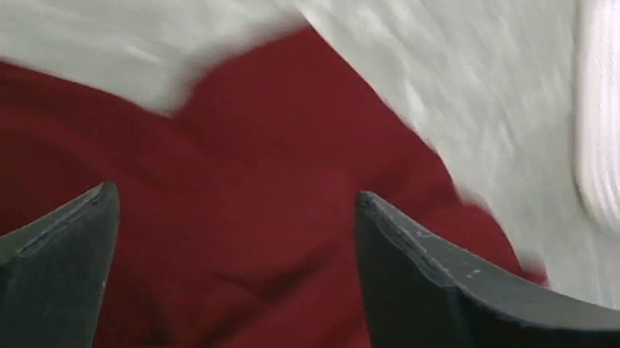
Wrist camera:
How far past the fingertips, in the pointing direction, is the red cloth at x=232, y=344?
roughly 33 mm
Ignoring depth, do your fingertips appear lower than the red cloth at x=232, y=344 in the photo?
no
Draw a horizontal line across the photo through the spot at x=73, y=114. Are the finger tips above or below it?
below
